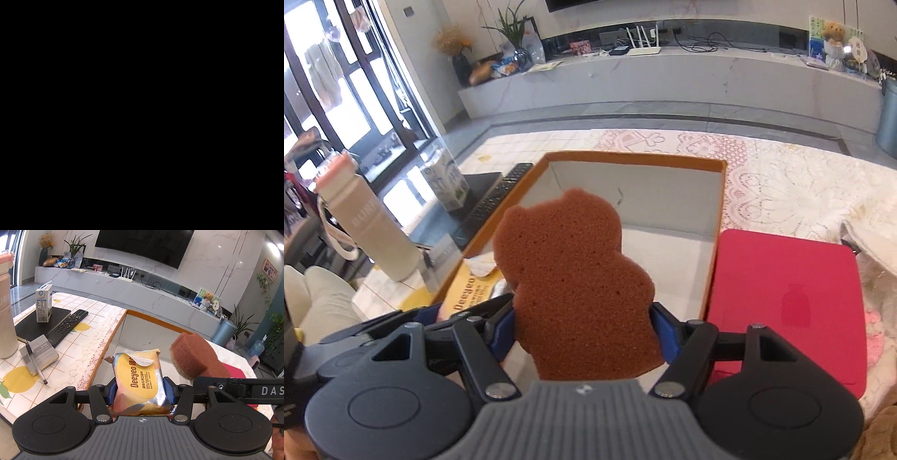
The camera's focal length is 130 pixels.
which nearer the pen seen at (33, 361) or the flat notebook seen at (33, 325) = the pen
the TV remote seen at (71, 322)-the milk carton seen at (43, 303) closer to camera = the milk carton
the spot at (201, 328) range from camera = 6 feet
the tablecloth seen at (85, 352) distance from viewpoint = 1 foot
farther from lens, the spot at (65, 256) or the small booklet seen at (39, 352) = the spot at (65, 256)
